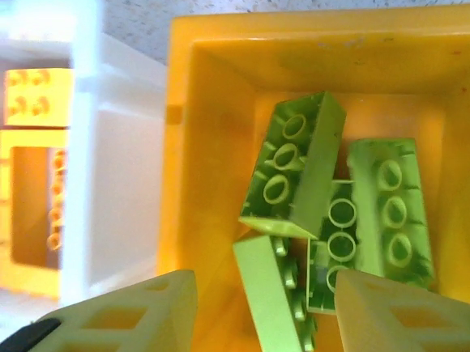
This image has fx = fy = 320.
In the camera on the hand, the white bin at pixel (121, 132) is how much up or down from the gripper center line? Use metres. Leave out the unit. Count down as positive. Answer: -0.026
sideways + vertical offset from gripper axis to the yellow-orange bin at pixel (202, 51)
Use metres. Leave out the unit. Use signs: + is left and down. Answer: [0.022, -0.060]
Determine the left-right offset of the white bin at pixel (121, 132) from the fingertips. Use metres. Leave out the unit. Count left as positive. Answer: 0.061
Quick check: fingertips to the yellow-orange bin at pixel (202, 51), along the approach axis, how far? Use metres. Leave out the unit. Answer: 0.051
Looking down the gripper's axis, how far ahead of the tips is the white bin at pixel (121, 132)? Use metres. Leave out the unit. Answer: 0.060
